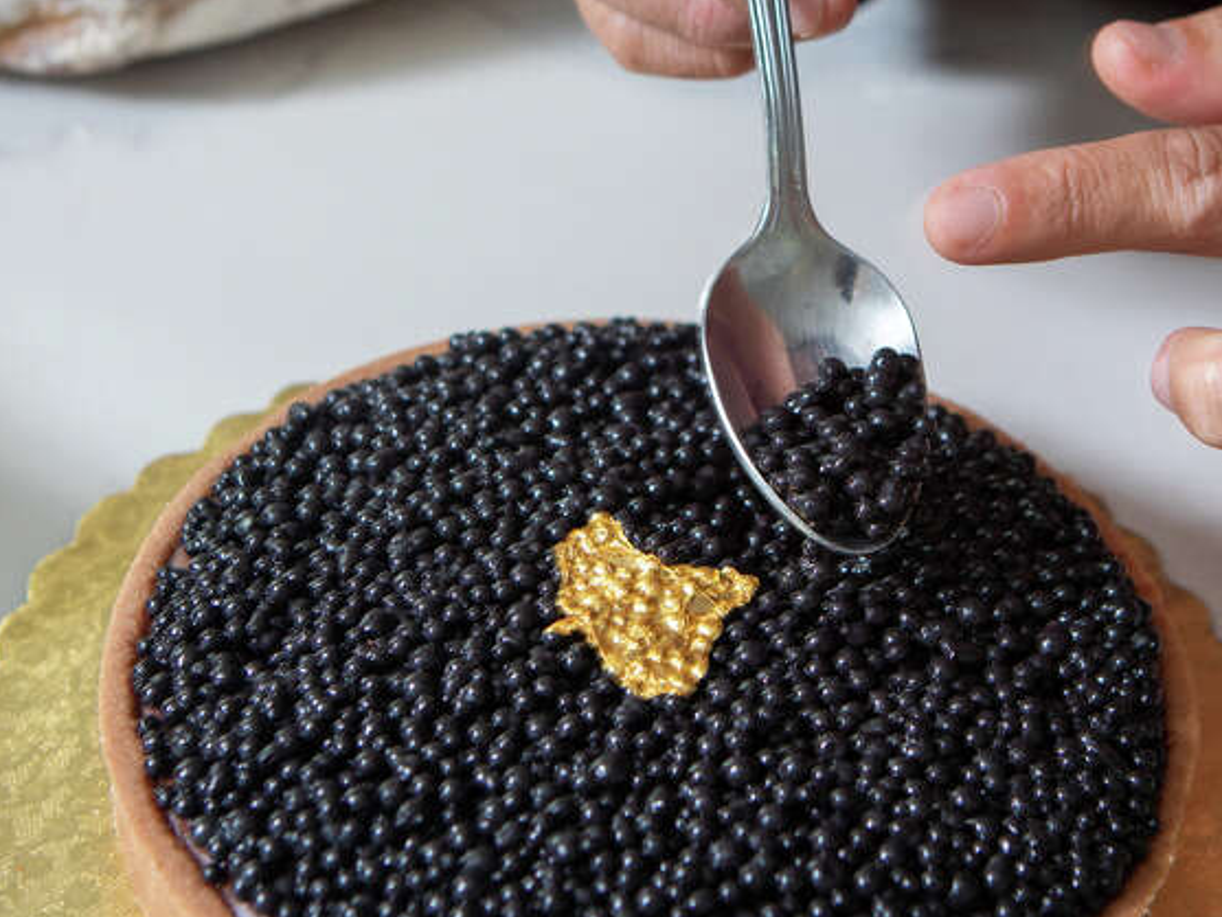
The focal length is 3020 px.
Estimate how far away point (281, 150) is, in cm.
65.2
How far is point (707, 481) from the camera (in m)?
0.516
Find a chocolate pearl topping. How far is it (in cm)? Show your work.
Position in the image: (600, 804)
Edges: (150, 637), (1152, 810)
Size in the image = √((1152 - 150)² + (810 - 637)²) = 1017 px
True size ≈ 16.2 cm
Depth = focal length · true size / size in the image = 3020 · 16.2 / 1017 = 48.1 cm
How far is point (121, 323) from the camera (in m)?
0.601
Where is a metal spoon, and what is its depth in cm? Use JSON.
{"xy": [784, 253], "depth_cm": 52.4}
